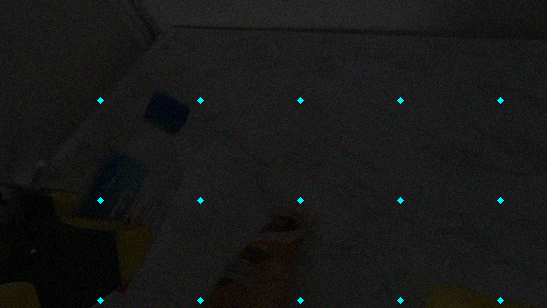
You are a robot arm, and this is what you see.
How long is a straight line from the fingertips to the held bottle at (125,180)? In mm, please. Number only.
191
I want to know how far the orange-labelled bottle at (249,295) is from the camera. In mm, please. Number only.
312
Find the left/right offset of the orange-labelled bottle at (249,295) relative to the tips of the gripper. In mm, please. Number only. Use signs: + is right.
+14
